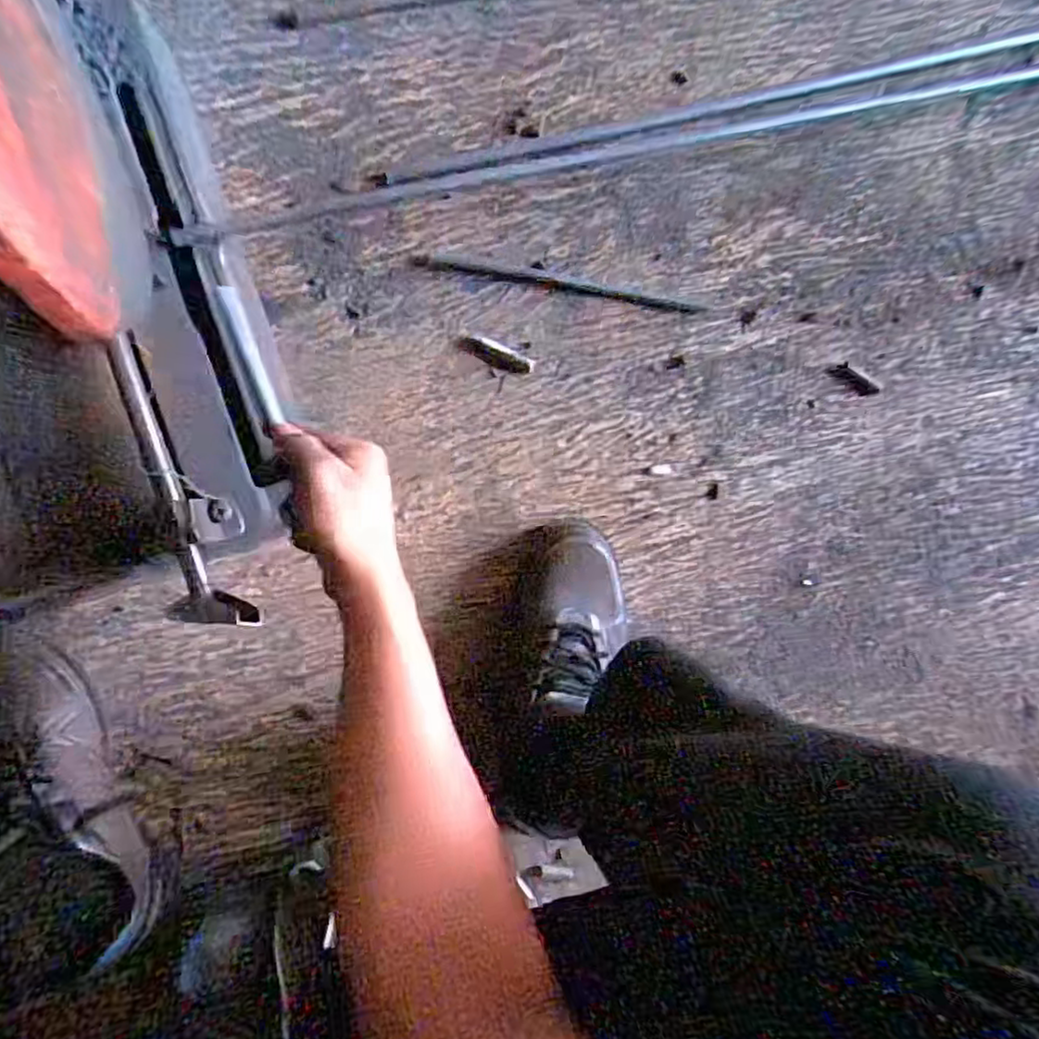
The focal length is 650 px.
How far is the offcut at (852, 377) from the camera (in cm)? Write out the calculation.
Endpoints: (831, 365), (874, 395)
Physical size ≈ 5.5 cm
Apparent size = √((874 - 831)² + (395 - 365)²) = 52 px
Depth = focal length · physical size / apparent size = 650 · 5.5 / 52 = 68.8 cm
